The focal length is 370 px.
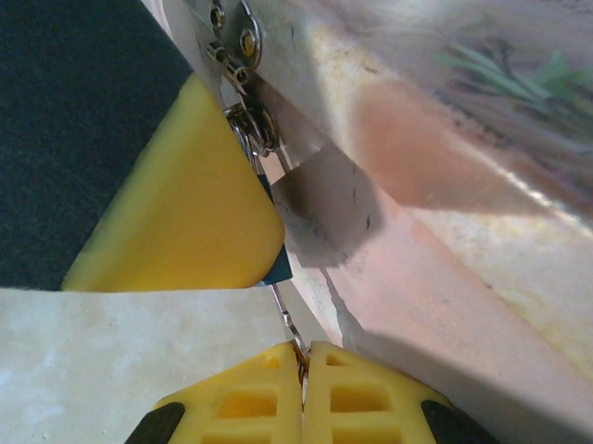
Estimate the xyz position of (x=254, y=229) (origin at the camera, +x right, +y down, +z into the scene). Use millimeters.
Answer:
(-8, 1, 69)

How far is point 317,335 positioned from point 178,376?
0.056m

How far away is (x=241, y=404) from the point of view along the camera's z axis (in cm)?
7.3

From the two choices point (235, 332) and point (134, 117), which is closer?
point (134, 117)

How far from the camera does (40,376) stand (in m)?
0.146

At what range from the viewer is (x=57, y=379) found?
0.145 m

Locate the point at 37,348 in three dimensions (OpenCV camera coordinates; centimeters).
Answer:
(-11.0, 5.2, 15.3)

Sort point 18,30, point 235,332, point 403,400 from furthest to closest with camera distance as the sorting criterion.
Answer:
1. point 235,332
2. point 403,400
3. point 18,30

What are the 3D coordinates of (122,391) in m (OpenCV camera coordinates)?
(-0.067, 0.064, 0.139)

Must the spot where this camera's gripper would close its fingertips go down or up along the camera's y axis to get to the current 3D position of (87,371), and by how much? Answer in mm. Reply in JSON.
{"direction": "down", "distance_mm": 23}

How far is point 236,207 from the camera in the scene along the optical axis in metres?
0.063

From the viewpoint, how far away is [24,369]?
0.149m

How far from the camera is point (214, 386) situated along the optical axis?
0.070 meters

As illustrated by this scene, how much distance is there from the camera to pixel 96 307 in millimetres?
162

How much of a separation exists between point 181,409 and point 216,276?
2.3 cm

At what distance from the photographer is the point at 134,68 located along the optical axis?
4.6 cm

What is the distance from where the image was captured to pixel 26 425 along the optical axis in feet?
0.447

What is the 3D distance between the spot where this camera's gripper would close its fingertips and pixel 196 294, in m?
0.080

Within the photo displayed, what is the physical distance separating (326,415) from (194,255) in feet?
0.114

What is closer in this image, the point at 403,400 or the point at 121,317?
the point at 403,400

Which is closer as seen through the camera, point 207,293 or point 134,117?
point 134,117

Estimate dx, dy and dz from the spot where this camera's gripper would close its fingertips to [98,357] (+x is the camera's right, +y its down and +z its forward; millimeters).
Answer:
(-82, 19, 55)

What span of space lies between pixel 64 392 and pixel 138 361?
3.0cm

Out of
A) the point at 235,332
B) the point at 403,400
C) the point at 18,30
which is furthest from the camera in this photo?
the point at 235,332

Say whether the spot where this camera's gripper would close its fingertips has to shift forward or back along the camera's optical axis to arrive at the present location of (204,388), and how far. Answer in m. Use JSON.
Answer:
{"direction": "back", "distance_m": 0.024}

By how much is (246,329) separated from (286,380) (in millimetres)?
80

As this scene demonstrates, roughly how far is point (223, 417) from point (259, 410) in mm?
10
